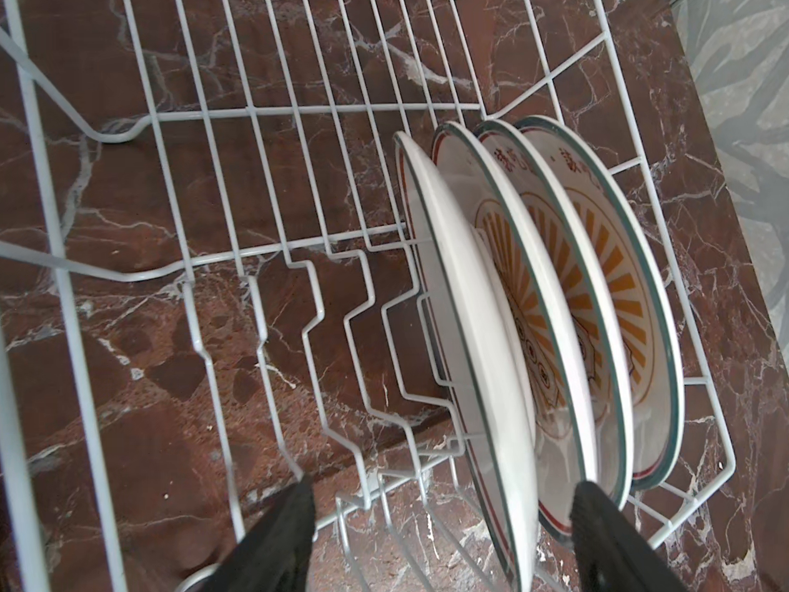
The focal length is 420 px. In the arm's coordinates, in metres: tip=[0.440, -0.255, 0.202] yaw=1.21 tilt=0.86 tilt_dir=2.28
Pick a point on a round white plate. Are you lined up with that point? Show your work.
Round white plate: at (588, 279)
Spot straight below the gripper: (285, 432)
Offset right in the image ~ 0.063 m
Offset up in the image ~ 0.058 m
Image right, in the arm's axes = (cos(yaw), sin(yaw)) = (cos(1.21), sin(1.21)) = (0.353, 0.936)
Image up, in the arm's axes = (-sin(yaw), cos(yaw)) = (-0.936, 0.353)
Move = offset right * image right + offset up * image up = 0.063 * (0.353, 0.936) + 0.058 * (-0.936, 0.353) = (-0.032, 0.079) m
New position = tip + move = (0.440, -0.255) + (-0.032, 0.079) = (0.408, -0.176) m
Length of the move = sqrt((-0.032)**2 + 0.079**2) = 0.085 m
Lined up (within 0.02 m)? 0.085 >= 0.02, so no
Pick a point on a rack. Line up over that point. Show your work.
Rack: at (416, 482)
Spot straight below the gripper: (285, 432)
Offset right in the image ~ 0.088 m
Offset up in the image ~ -0.035 m
Image right, in the arm's axes = (cos(yaw), sin(yaw)) = (cos(1.21), sin(1.21)) = (0.353, 0.936)
Image up, in the arm's axes = (-sin(yaw), cos(yaw)) = (-0.936, 0.353)
Move = offset right * image right + offset up * image up = 0.088 * (0.353, 0.936) + (-0.035) * (-0.936, 0.353) = (0.064, 0.070) m
New position = tip + move = (0.440, -0.255) + (0.064, 0.070) = (0.504, -0.185) m
Length of the move = sqrt(0.064**2 + 0.070**2) = 0.095 m
Lined up already (within 0.02 m)? 0.095 >= 0.02, so no
